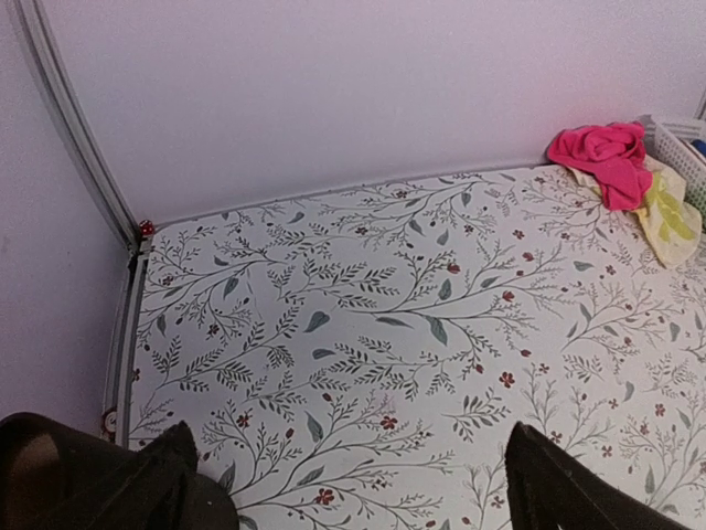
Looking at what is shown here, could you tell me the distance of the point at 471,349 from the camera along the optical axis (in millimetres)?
371

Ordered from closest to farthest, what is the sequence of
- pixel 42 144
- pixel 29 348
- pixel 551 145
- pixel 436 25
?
pixel 29 348 < pixel 42 144 < pixel 436 25 < pixel 551 145

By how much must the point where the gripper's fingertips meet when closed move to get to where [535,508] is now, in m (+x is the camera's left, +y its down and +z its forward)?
(-0.048, 0.013, -0.019)

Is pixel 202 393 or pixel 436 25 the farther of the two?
pixel 436 25

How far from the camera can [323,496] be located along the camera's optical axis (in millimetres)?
283

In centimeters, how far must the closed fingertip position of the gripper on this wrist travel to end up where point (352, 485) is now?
24.3

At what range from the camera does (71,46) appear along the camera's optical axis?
309 mm

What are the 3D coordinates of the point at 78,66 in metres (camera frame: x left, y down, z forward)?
(0.326, -0.232, 0.330)

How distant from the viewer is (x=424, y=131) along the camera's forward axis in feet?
1.702

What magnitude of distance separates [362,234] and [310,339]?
160 mm

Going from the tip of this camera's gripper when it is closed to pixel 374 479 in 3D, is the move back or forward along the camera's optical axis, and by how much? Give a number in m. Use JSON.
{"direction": "forward", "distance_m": 0.198}

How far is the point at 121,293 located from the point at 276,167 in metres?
0.296

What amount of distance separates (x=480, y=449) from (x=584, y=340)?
180mm

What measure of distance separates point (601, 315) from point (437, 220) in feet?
0.819

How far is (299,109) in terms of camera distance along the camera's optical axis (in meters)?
0.456

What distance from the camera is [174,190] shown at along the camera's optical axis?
0.501 m

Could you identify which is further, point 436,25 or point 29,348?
point 436,25

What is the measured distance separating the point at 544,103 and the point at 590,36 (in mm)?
139

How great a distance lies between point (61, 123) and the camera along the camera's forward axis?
351mm

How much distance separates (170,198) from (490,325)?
0.465 m

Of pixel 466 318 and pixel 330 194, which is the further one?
pixel 330 194

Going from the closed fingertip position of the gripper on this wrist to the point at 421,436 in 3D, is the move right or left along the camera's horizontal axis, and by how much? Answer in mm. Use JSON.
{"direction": "right", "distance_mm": 66}

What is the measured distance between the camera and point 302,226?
49.6 cm

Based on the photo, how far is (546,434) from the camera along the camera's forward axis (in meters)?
0.303

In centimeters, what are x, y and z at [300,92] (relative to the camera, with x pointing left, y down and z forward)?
(6.2, -21.1, 43.8)

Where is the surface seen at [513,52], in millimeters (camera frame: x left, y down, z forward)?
(-230, -291, 440)

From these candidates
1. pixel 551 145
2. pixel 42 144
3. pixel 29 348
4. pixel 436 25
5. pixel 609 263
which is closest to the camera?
pixel 29 348
